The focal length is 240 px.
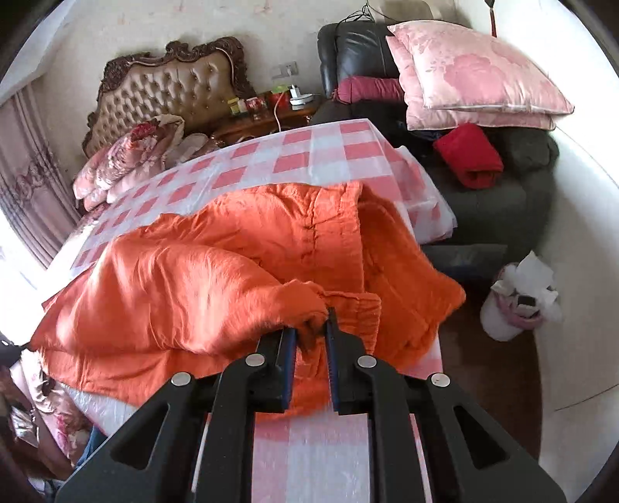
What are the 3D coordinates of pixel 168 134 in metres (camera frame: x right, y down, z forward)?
(-0.913, -0.787, 1.182)

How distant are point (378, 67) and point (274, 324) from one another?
3.608 ft

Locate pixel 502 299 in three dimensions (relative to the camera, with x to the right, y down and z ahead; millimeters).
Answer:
(593, 129, 558)

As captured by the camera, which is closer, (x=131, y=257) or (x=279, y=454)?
(x=279, y=454)

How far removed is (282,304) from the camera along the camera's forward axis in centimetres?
9.9

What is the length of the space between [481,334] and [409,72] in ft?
3.250

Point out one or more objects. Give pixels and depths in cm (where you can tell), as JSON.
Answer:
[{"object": "tufted headboard", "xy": [169, 85], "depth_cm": 111.9}, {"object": "white bin", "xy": [518, 302]}, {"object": "cloth", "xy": [294, 154], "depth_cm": 37.5}, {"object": "pants", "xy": [217, 271]}, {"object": "red garment", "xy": [468, 154], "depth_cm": 49.5}, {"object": "dark armchair", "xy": [503, 185], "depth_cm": 50.1}]

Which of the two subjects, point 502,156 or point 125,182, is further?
point 125,182

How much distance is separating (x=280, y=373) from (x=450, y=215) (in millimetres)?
633

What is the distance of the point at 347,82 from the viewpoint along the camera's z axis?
758mm

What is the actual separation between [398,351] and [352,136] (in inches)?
14.19

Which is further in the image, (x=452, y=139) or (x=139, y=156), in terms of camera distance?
(x=139, y=156)

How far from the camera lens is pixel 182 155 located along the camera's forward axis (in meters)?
1.252

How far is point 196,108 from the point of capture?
1.271 m

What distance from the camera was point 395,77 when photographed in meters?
0.750

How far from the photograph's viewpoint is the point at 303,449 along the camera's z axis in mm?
120

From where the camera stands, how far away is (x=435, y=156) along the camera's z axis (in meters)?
0.614

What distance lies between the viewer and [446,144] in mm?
551
